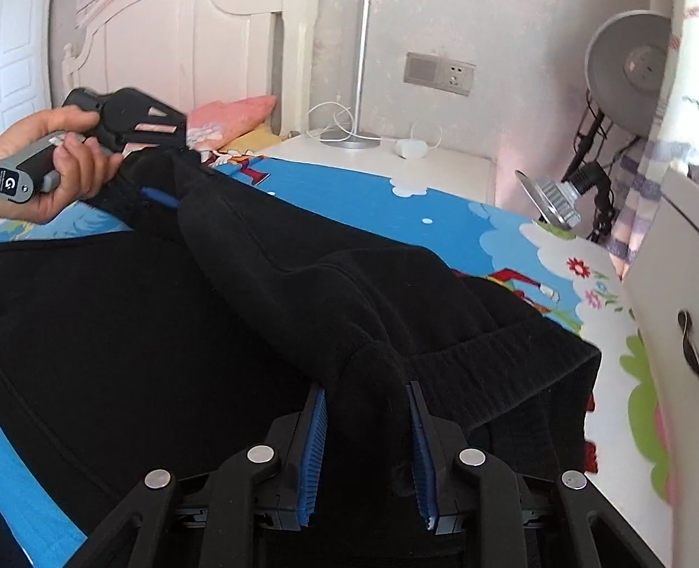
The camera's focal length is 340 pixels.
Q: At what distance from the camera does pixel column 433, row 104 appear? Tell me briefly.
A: Looks like 0.780 metres.
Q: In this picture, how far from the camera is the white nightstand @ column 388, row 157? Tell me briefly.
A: Roughly 0.714 metres.
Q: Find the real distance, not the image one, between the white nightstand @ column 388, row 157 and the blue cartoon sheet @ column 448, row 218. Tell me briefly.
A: Best guess: 0.362 metres.
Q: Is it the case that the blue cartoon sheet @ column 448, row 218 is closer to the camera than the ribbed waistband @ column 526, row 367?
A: no
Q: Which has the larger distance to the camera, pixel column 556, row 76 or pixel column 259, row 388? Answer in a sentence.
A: That's pixel column 556, row 76.
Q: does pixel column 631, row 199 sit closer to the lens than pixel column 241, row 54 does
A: yes
